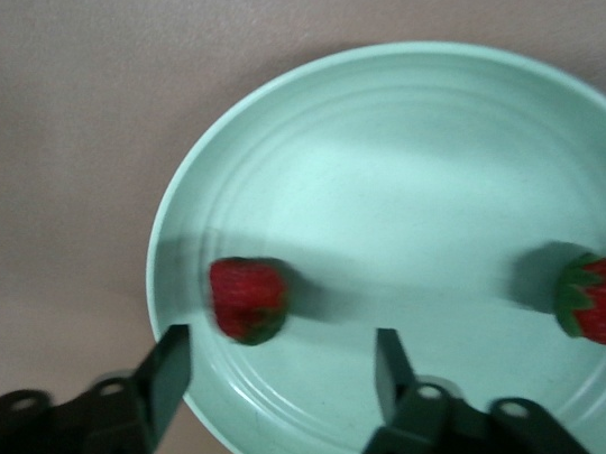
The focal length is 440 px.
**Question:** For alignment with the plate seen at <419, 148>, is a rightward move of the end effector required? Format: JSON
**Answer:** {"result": true}

